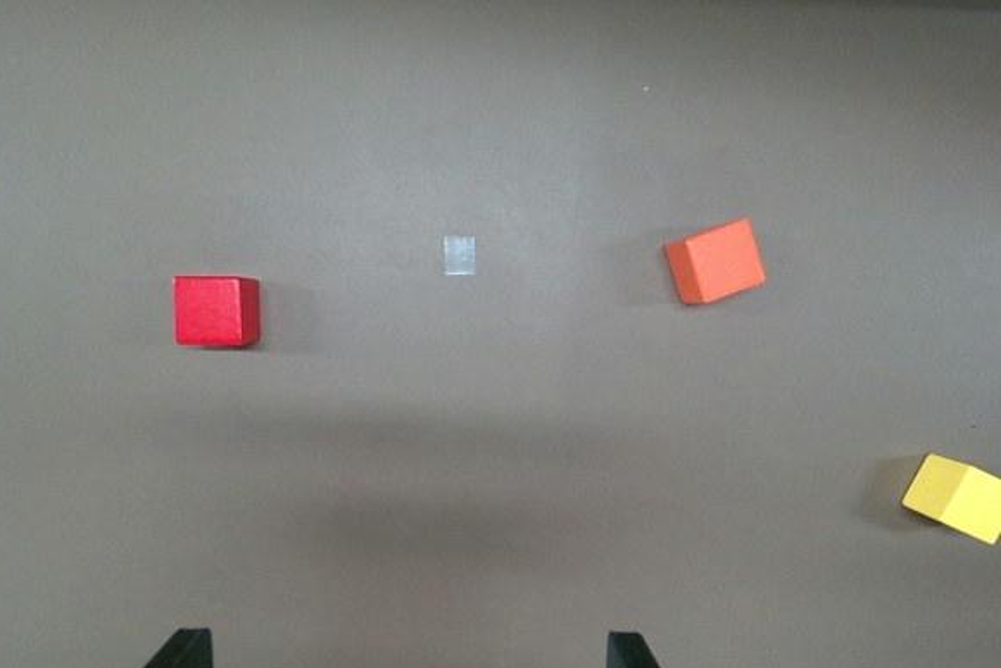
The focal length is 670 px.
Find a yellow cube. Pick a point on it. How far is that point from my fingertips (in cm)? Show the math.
Where the fingertips would meet: pixel (412, 647), depth ≈ 16.4 cm
Yellow cube: pixel (953, 499), depth ≈ 51.7 cm
Ahead = object depth − fingertip depth = 51.7 − 16.4 = 35.3 cm
Right of the fingertips ≈ 40.0 cm
Down from the fingertips ≈ 2.0 cm
Total distance = √(ahead² + right² + down²) = √(35.3² + 40.0² + 2.0²) = 53.4 cm
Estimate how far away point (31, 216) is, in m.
0.521
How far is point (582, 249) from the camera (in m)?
0.535
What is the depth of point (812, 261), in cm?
54.0
